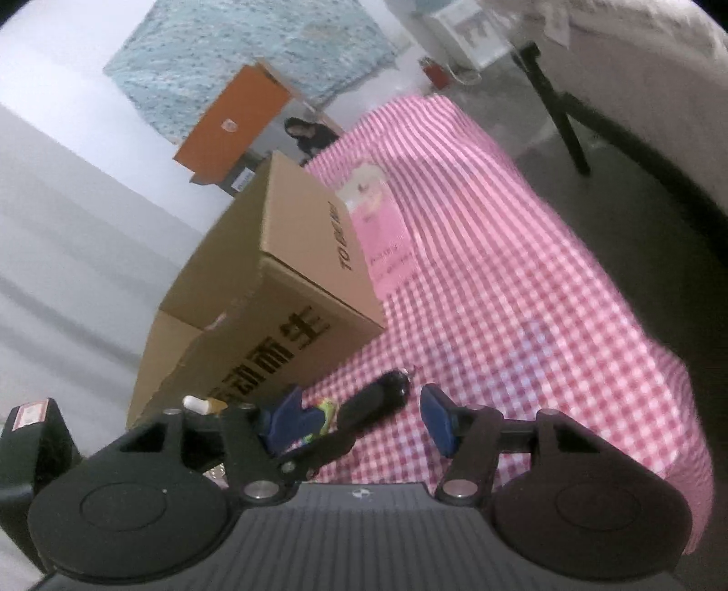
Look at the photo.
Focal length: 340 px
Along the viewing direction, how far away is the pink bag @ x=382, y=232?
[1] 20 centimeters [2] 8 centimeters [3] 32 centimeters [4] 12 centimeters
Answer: [3] 32 centimeters
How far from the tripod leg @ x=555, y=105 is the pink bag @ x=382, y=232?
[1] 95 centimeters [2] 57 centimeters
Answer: [2] 57 centimeters
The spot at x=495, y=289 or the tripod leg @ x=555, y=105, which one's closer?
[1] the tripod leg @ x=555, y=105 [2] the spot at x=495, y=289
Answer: [2] the spot at x=495, y=289
